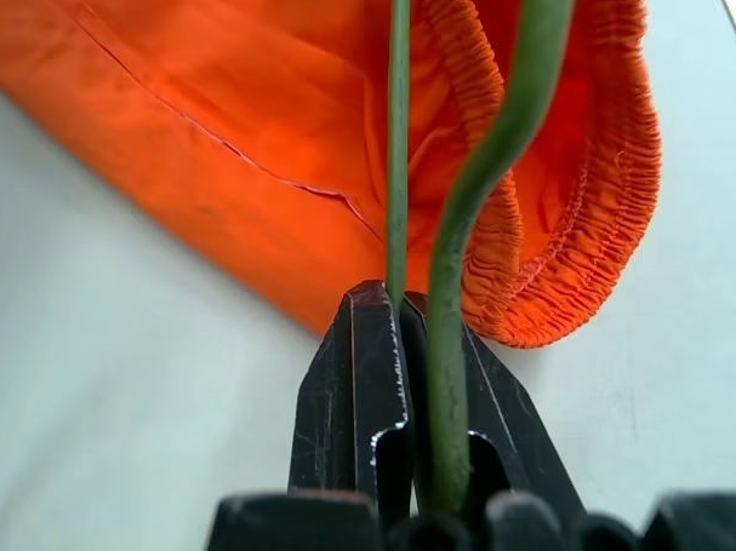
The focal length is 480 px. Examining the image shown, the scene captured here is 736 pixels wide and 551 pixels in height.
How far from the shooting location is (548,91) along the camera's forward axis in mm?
58

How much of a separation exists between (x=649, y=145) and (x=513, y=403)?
107 mm

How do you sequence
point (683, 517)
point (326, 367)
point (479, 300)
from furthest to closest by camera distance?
point (479, 300)
point (326, 367)
point (683, 517)

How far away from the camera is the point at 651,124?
134 mm

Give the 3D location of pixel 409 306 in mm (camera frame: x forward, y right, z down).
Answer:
(82, 7, 5)

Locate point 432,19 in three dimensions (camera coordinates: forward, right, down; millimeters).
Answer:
(103, 14, -56)

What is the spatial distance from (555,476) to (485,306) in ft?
0.225

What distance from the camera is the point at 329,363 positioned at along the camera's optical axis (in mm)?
70

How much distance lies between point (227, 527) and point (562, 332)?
0.123m

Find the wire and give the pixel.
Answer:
(492, 151)

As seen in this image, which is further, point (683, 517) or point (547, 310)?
point (547, 310)

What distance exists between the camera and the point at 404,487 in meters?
0.062

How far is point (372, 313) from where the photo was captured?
0.247 feet

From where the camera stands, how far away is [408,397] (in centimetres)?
6.2

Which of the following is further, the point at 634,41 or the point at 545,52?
the point at 634,41

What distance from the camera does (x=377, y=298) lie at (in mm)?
80

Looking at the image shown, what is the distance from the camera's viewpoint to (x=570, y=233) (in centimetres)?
15.5
